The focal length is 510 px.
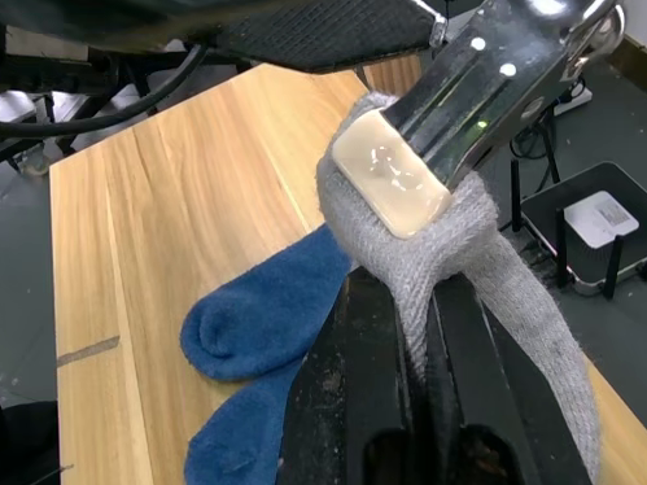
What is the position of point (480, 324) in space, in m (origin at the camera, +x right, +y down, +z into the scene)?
(0.022, 0.011, 0.069)

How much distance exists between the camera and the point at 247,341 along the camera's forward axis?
327 mm

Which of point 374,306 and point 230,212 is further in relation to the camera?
point 230,212

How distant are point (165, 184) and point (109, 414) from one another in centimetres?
20.9

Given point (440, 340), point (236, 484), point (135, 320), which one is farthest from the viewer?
point (135, 320)

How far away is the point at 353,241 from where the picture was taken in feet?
0.273

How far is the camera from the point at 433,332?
0.071 meters

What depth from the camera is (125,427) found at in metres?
0.337

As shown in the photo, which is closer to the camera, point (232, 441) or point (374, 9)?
point (374, 9)

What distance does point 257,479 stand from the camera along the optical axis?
0.262 meters

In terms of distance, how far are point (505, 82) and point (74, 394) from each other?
0.371 meters

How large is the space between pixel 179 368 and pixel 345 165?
306mm

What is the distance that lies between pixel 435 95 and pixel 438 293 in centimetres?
3.2

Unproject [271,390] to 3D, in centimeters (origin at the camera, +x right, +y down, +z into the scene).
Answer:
(-2.9, 8.5, 29.7)

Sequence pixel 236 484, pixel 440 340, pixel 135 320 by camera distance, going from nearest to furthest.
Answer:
pixel 440 340
pixel 236 484
pixel 135 320

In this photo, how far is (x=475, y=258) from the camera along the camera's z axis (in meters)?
0.084

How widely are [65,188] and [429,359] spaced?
506 millimetres

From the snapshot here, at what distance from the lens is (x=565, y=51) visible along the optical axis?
0.257 ft

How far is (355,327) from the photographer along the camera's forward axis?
0.231 feet

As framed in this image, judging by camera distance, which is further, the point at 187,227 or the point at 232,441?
the point at 187,227

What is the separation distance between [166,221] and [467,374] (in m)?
0.411

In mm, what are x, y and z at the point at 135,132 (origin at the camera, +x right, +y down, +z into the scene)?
(-196, -115, 534)

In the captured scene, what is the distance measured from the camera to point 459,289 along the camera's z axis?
7.5 cm
